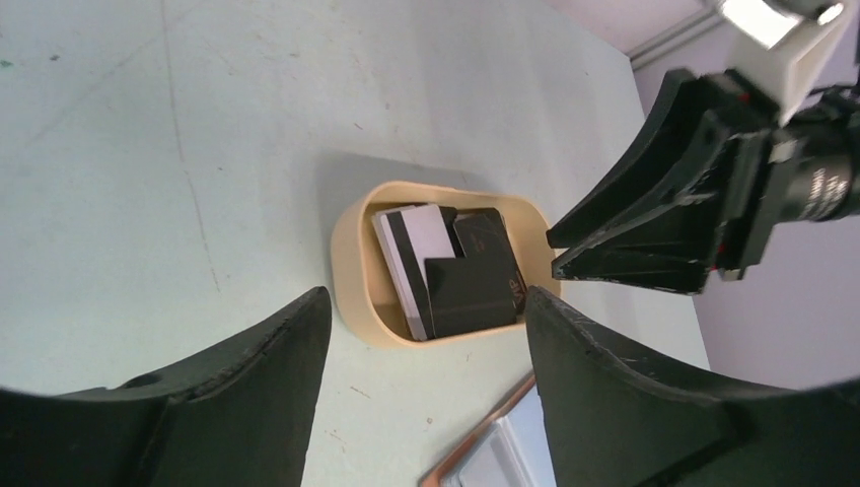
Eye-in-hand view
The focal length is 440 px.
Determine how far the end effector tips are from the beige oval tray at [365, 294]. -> About 94 millimeters.
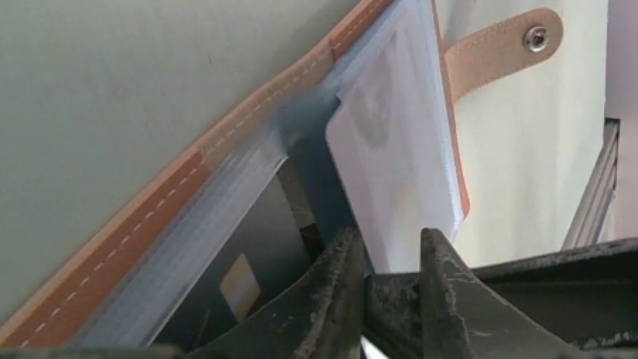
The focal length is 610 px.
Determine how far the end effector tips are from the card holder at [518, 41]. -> About 106 millimeters.
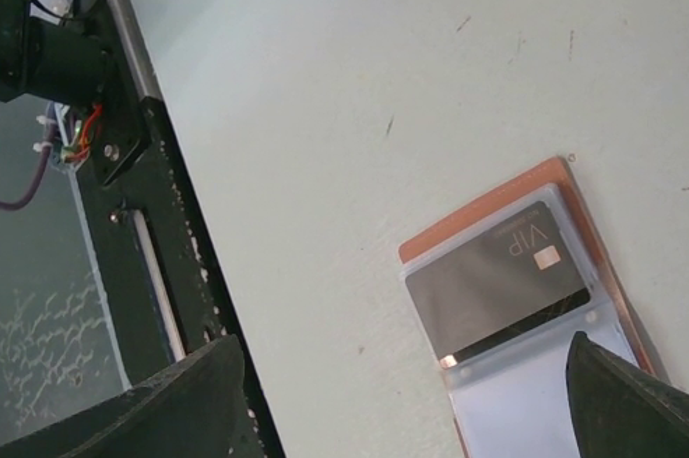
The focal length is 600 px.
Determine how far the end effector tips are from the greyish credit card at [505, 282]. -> About 155 millimeters.
